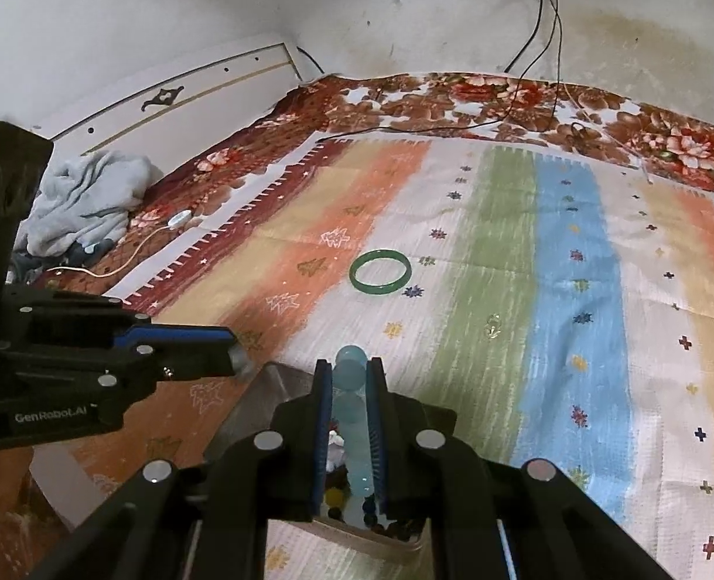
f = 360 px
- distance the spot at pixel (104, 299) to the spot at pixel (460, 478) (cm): 18.4
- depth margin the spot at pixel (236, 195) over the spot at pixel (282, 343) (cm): 29.7
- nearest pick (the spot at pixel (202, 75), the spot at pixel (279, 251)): spot at pixel (279, 251)
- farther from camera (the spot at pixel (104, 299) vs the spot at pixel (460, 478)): spot at pixel (104, 299)
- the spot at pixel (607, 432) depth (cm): 22.6
